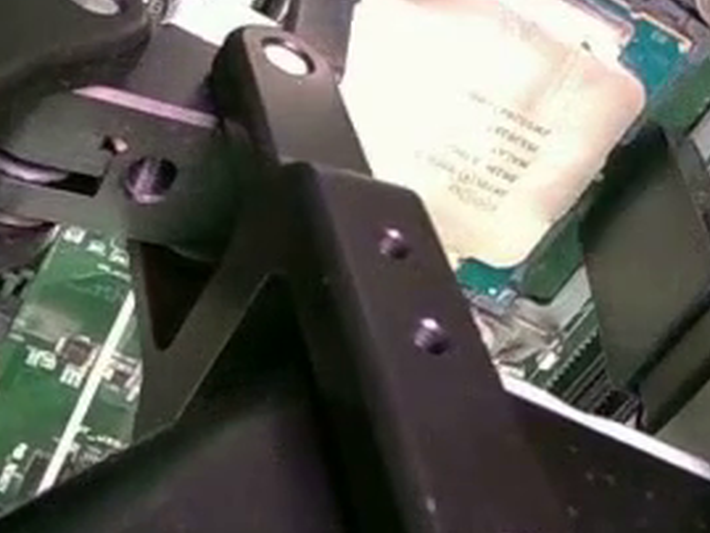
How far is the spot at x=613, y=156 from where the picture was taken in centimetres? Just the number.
15.3
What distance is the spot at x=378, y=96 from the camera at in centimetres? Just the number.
14.7
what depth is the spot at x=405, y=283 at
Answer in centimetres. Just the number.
8.6
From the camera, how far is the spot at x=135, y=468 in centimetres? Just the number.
7.2
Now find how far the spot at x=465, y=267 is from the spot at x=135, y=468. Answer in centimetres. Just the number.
10.1
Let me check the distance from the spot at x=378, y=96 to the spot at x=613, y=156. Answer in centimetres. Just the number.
3.6
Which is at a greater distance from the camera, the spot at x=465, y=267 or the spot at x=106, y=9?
spot at x=465, y=267
